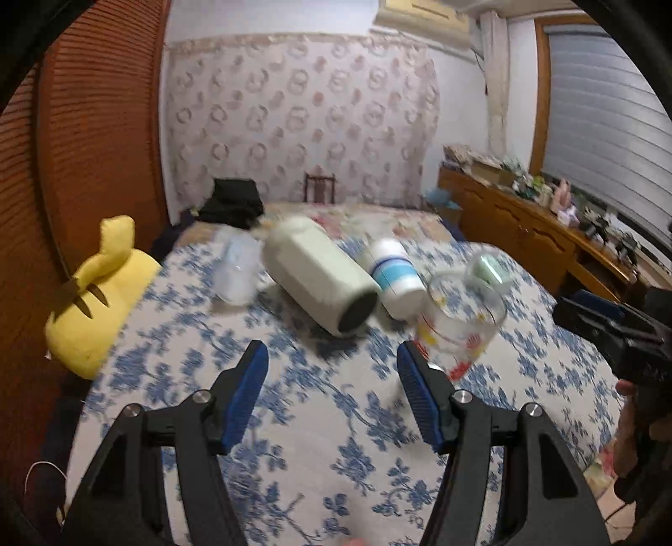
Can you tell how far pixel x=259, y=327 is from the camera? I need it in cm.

About 27.3 cm.

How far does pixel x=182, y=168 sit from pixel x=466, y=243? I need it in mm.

About 2168 mm.

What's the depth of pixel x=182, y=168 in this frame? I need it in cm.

About 174.5 cm.

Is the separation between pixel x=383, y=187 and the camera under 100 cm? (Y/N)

N.

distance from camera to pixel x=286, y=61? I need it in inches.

About 56.2 in.

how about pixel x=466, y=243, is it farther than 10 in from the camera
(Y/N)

Y.

